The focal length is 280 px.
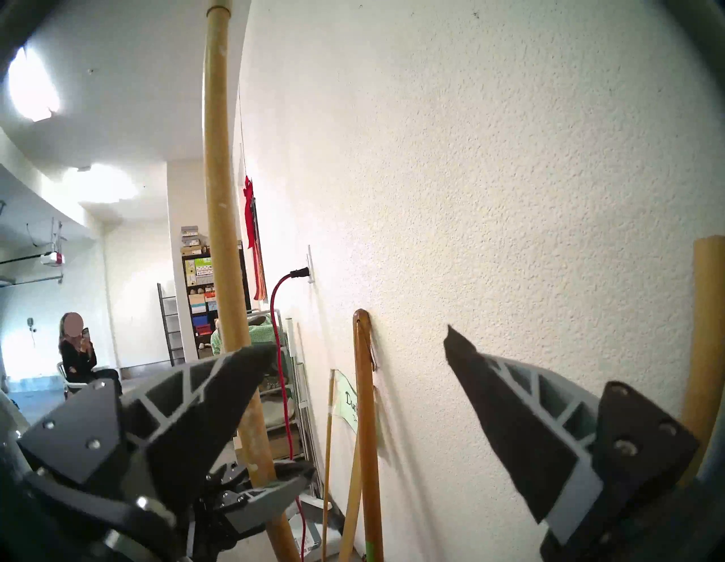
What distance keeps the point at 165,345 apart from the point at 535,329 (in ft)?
19.79

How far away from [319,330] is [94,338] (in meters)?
5.88

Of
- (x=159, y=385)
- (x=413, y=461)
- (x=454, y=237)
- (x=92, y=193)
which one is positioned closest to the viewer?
(x=159, y=385)

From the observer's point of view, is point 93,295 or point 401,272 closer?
point 401,272

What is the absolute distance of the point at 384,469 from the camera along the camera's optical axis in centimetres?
56.7

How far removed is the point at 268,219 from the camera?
1476mm

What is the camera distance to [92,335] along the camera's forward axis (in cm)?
420.9

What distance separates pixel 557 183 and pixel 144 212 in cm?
614.5

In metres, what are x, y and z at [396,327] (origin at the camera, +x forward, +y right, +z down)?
(0.457, 0.064, 0.088)

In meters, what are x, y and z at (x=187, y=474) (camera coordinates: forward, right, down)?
(0.062, -0.045, 0.053)

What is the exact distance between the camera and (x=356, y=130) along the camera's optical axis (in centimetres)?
49.3

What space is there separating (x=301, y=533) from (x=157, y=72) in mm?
3495

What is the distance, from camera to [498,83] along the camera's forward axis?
236 mm

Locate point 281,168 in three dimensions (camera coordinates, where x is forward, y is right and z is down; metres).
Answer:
(1.064, -0.304, -0.420)

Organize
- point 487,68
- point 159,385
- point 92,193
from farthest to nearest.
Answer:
point 92,193, point 487,68, point 159,385

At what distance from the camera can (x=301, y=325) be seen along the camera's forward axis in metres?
1.07

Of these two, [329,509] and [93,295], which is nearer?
[329,509]

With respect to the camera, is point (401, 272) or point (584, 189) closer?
point (584, 189)

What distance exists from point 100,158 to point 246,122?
8.866 ft

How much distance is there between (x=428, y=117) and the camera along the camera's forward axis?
331 millimetres

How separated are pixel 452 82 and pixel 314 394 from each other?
1.03m

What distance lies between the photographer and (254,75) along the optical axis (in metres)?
1.49

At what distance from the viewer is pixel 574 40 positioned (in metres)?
0.16
